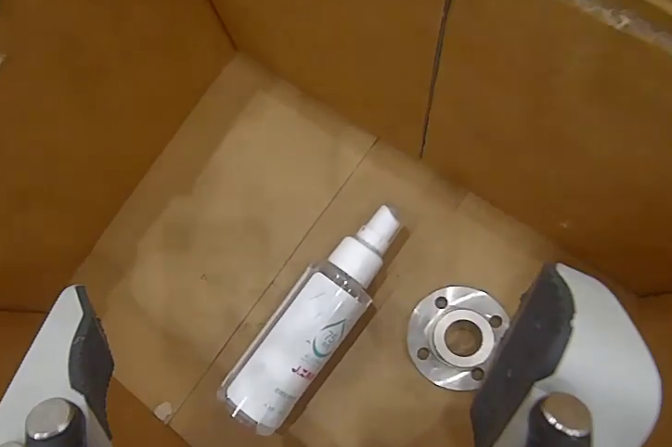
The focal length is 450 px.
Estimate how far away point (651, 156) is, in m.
0.14
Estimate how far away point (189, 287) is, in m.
0.28
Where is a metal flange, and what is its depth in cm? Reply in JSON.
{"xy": [458, 337], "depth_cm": 23.7}
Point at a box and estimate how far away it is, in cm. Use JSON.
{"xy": [568, 103], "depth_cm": 14.5}
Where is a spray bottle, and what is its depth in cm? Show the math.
Pixel: (308, 340)
Endpoints: (242, 421), (395, 215)
Size in the image = sqrt((395 - 242)^2 + (421 - 215)^2) = 257 px
Physical size: about 13.6 cm
Depth = focal length * physical size / size in the image = 450 * 13.6 / 257 = 23.8 cm
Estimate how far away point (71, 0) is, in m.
0.19
